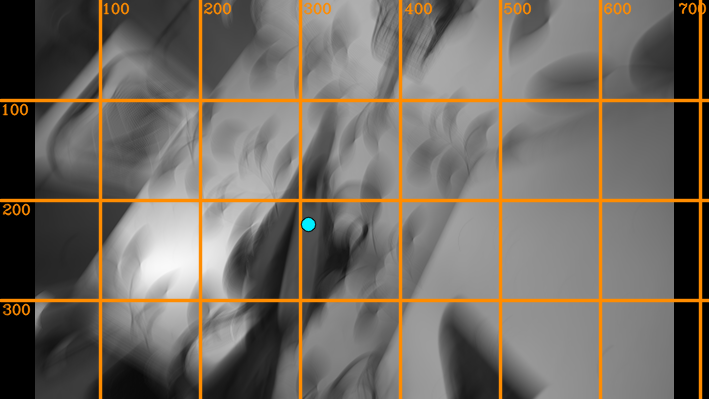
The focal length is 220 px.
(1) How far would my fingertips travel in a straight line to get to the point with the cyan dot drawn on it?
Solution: 4.4 centimetres
